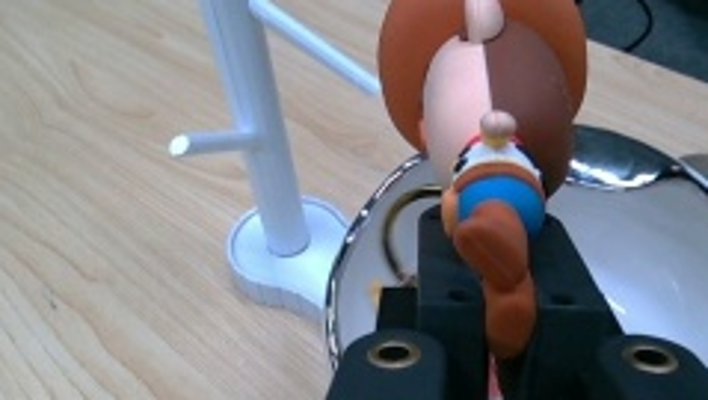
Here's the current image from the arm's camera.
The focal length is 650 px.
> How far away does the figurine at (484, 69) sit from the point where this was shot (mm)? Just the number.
106
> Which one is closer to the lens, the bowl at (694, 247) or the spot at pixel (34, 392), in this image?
bowl at (694, 247)
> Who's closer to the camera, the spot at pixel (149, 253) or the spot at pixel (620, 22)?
spot at pixel (149, 253)
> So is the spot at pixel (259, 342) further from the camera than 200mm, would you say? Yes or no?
Yes.
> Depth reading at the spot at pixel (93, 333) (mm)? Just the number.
305
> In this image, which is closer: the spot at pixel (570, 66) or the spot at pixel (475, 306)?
spot at pixel (475, 306)
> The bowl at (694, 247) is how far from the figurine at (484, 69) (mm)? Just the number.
128
